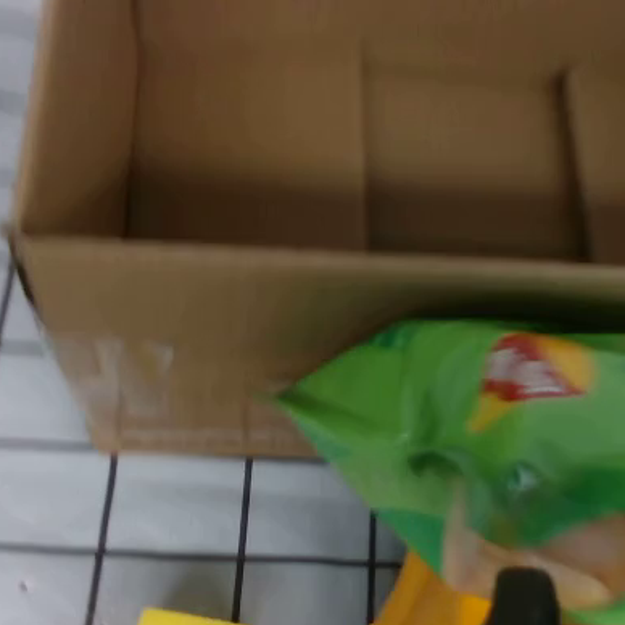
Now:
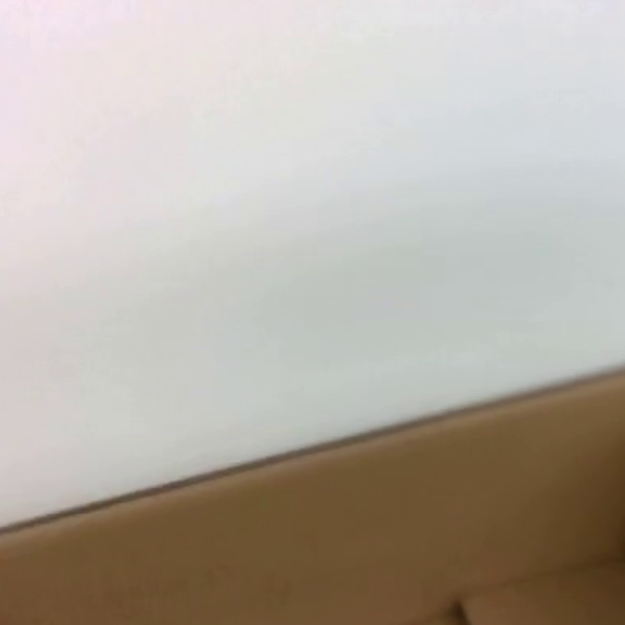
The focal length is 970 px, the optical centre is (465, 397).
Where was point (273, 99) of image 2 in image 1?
out of view
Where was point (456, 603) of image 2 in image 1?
[562, 72]
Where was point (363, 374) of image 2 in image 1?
out of view
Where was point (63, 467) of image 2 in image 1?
out of view
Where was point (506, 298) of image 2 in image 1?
out of view
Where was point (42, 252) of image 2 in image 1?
out of view
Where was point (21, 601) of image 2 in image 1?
out of view
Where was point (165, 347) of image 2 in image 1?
out of view
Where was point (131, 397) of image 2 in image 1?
out of view
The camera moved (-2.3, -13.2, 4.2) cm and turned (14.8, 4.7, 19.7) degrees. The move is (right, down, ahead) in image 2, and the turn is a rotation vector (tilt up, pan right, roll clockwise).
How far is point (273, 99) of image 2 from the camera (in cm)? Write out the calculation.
Same point in image 1: out of view, so can't triangulate
Estimated depth: about 26.9 cm
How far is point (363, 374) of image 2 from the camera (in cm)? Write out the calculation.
Same point in image 1: out of view, so can't triangulate
Estimated depth: about 36.8 cm
